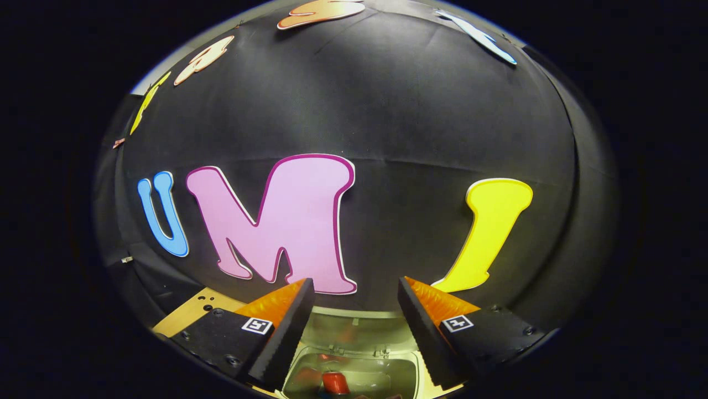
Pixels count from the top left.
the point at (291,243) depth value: 28 cm.
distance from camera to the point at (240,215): 27 cm.
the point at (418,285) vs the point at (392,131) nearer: The point at (418,285).
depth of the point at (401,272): 30 cm.
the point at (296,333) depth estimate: 8 cm.
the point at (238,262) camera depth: 32 cm.
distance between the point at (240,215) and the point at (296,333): 26 cm.
